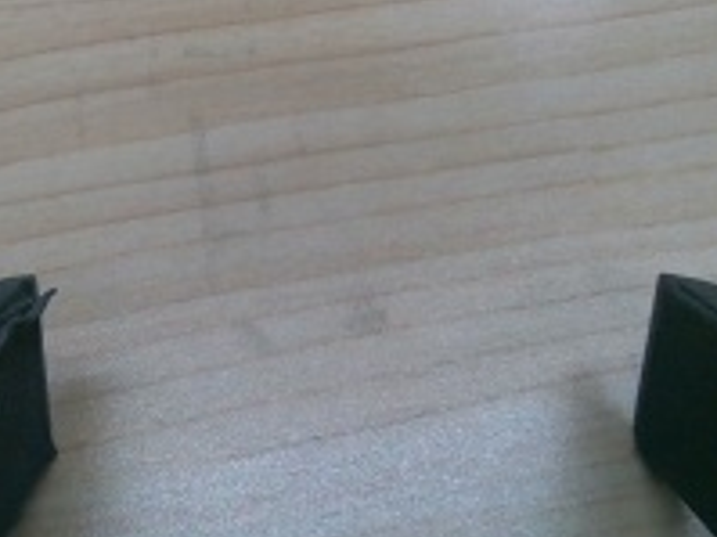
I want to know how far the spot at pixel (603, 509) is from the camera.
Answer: 10.8 cm
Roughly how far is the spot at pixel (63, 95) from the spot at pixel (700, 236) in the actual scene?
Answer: 10.8 cm
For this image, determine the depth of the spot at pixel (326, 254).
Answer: 12.2 cm
